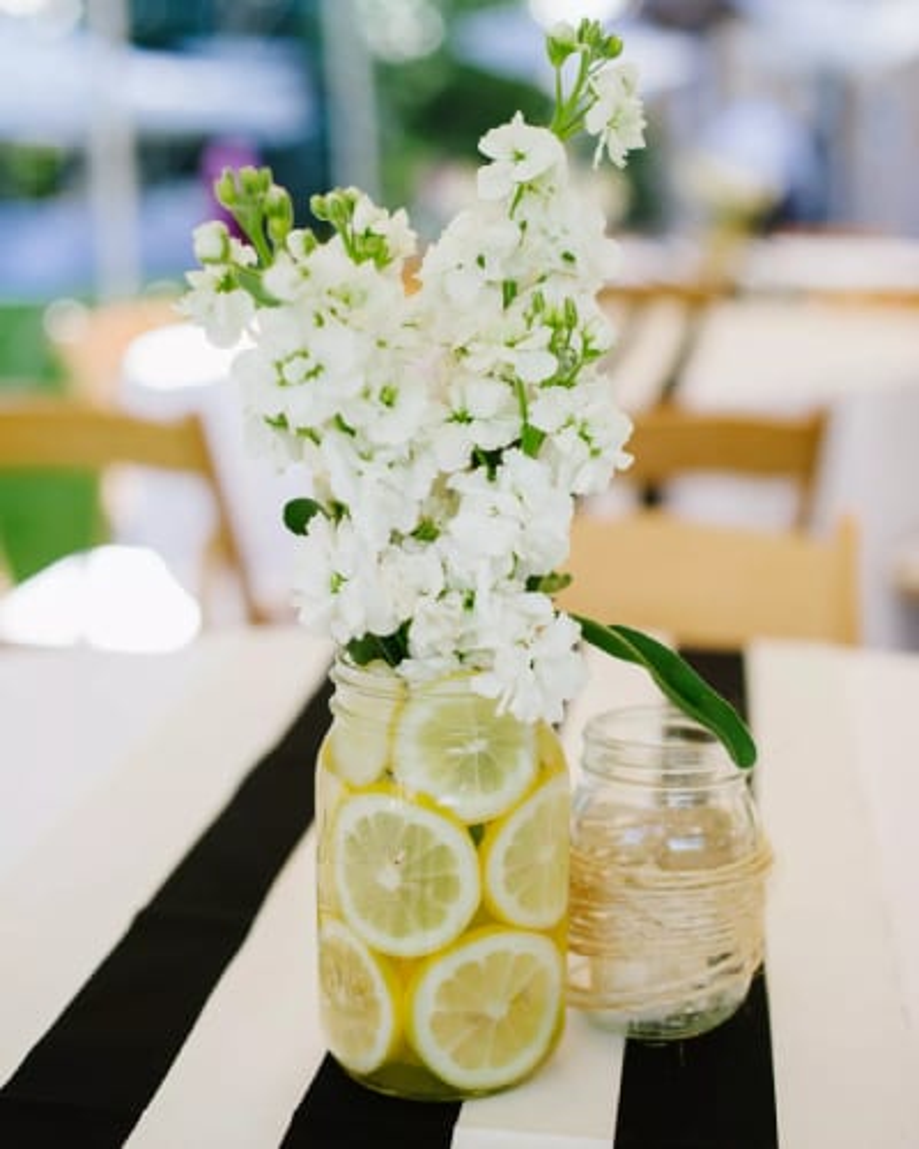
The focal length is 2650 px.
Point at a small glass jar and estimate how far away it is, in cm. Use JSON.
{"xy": [662, 876], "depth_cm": 107.2}
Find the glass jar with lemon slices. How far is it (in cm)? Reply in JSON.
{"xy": [437, 888], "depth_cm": 101.3}
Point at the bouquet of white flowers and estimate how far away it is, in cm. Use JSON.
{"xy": [446, 401], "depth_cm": 100.6}
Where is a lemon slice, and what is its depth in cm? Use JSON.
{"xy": [403, 874], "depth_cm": 101.3}
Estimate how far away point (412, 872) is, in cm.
101.2
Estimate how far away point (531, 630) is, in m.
0.977
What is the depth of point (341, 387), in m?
0.940
